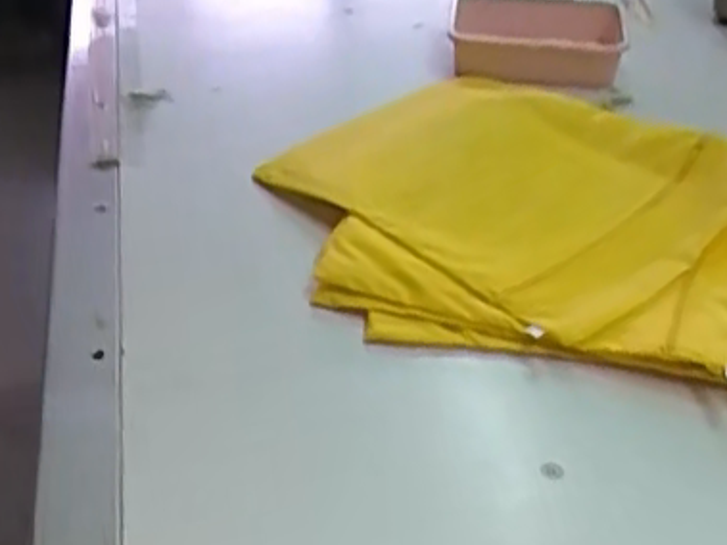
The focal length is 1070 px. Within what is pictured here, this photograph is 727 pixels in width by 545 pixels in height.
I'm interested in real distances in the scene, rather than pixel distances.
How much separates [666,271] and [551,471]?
0.22 m

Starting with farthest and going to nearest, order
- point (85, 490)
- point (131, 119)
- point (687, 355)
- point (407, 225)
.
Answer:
1. point (131, 119)
2. point (407, 225)
3. point (687, 355)
4. point (85, 490)

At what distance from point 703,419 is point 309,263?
29.7cm

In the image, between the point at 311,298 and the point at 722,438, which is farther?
the point at 311,298

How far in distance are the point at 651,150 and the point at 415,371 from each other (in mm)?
331

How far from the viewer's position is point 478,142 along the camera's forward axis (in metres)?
0.90

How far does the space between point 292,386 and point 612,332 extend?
0.22 metres

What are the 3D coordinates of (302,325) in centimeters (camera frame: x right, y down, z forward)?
(-4.2, 3.6, 74.0)

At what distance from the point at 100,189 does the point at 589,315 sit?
412mm

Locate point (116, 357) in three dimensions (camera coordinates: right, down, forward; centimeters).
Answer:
(-16.7, 5.8, 71.9)

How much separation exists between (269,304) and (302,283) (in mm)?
34

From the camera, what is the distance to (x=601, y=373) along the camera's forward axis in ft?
2.29

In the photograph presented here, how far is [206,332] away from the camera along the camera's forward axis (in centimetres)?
72.9

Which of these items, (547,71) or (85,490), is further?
(547,71)

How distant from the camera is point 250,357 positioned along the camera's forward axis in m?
0.71

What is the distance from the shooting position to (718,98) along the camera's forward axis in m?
1.04

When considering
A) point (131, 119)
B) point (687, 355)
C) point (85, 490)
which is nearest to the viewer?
point (85, 490)

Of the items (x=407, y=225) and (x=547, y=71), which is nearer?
(x=407, y=225)

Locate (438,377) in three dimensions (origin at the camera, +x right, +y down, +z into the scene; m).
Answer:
(0.049, 0.068, 0.703)

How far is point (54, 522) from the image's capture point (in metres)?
0.60

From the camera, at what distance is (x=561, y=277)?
0.79 metres

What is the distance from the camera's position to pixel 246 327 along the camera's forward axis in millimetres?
731

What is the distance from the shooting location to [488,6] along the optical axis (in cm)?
116.5
